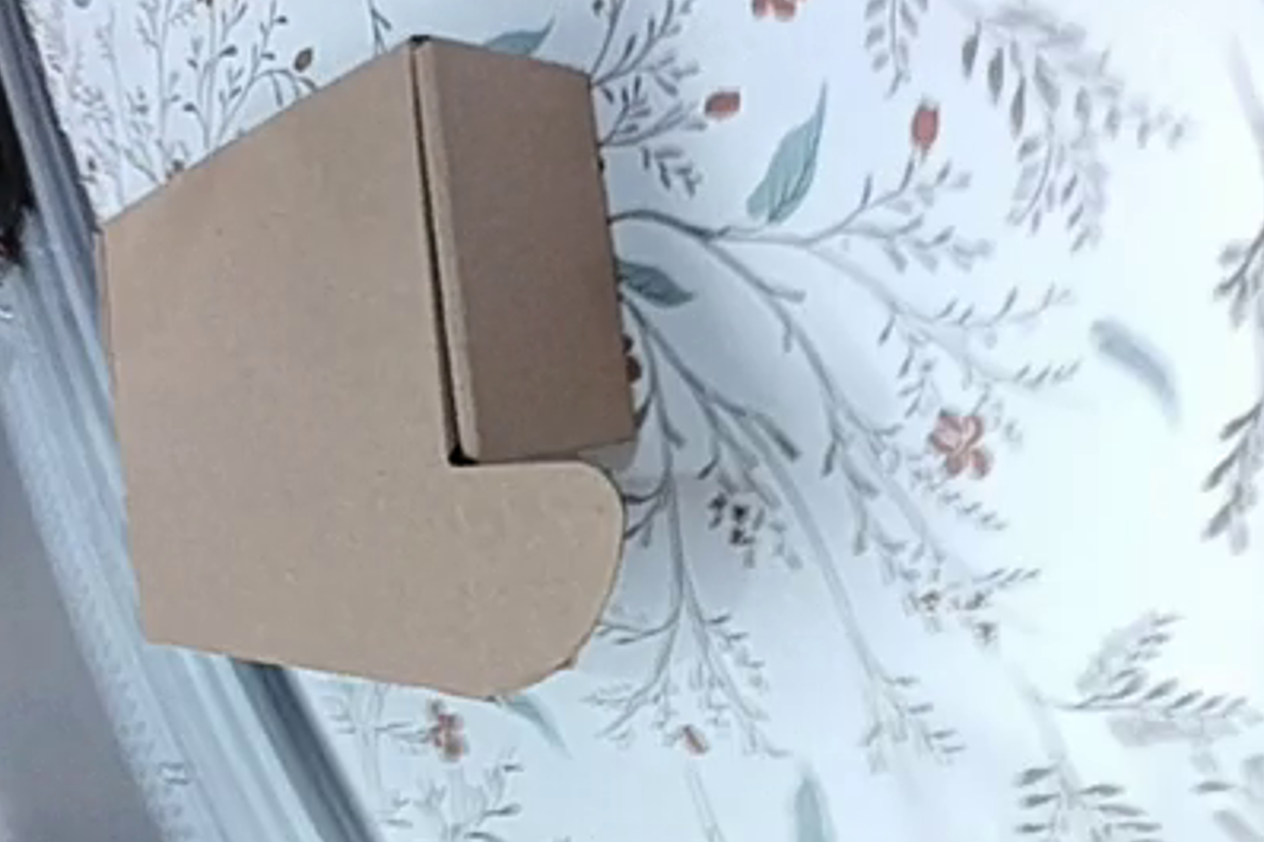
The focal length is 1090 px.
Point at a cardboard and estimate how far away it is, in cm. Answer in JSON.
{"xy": [360, 309], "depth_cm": 23.7}
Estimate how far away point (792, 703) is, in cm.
23.0
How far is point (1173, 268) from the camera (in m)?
0.173
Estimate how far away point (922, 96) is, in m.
0.203
